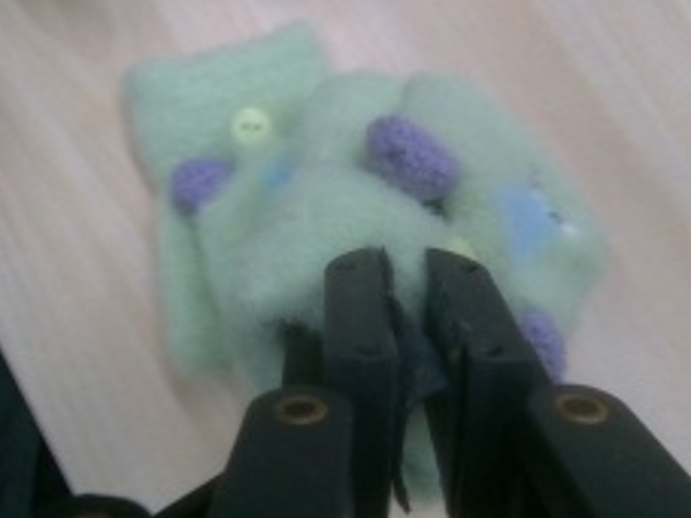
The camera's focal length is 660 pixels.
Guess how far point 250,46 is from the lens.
~19.5 cm

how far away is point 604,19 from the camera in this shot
~21.2 cm

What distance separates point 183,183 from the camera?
~17.3 cm

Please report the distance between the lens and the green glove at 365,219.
~10.8 cm

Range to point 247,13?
~20.3 cm

